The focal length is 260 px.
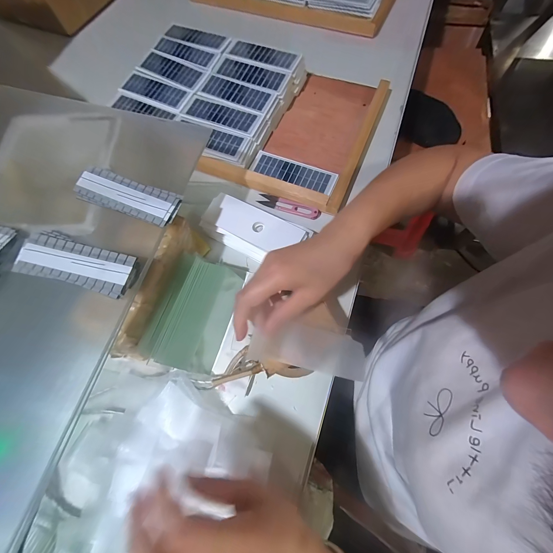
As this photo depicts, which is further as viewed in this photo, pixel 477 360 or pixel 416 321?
pixel 416 321

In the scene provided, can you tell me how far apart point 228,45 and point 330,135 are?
0.273 m

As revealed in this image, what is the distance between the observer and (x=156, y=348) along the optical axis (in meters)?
0.320

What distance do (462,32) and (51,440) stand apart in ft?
5.374

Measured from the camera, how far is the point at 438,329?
29.4 centimetres

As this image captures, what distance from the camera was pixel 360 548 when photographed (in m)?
0.555

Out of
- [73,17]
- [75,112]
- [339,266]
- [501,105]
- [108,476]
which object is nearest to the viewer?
[339,266]

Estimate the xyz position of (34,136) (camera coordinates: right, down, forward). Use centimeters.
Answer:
(-32.8, -18.9, 34.7)

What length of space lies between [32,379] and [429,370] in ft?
1.412

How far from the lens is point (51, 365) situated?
277 mm

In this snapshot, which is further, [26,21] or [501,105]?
[501,105]

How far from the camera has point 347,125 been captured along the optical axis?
0.464 meters

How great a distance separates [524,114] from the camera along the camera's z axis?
3.538ft

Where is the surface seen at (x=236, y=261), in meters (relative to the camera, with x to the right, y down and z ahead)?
(-0.063, -0.024, 0.396)

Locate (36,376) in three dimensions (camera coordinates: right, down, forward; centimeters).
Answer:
(-25.4, 10.6, 27.1)

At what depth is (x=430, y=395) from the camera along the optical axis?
0.909 ft

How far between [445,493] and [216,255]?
1.215 feet

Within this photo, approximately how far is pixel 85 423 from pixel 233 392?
0.178 metres

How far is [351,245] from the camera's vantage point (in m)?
0.251

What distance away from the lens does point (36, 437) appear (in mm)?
264

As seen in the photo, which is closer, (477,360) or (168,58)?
(477,360)

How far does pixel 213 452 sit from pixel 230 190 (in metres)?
0.380

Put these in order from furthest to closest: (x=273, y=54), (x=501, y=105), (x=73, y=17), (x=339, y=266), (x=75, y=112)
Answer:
(x=501, y=105), (x=73, y=17), (x=273, y=54), (x=75, y=112), (x=339, y=266)
